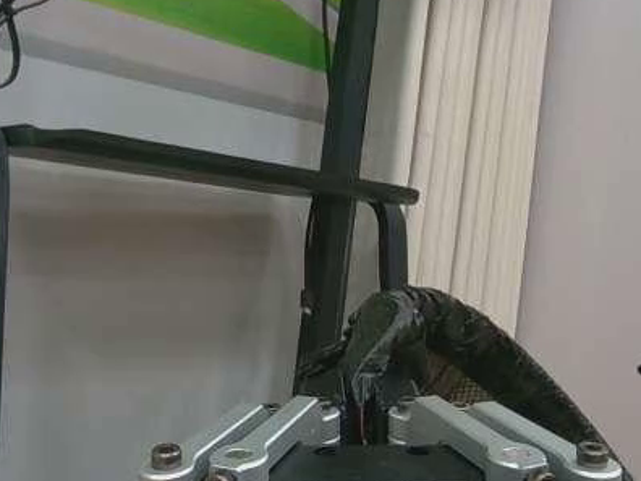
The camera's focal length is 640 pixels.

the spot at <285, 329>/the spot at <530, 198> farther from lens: spot at <530, 198>
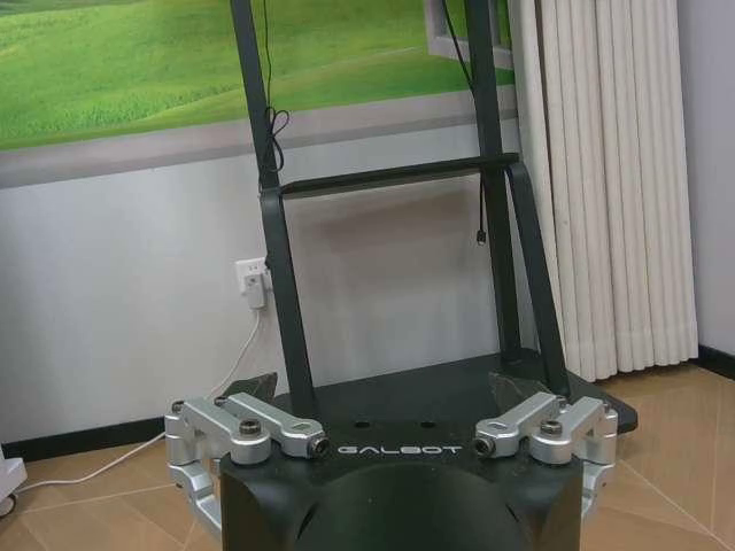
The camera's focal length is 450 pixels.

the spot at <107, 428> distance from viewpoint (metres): 1.16
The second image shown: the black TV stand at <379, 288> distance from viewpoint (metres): 1.19
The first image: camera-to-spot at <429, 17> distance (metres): 1.03
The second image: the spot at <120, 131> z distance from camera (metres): 1.07
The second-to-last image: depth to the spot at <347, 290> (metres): 1.09
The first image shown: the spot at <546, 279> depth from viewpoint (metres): 1.23
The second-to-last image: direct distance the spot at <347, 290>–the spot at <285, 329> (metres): 0.12
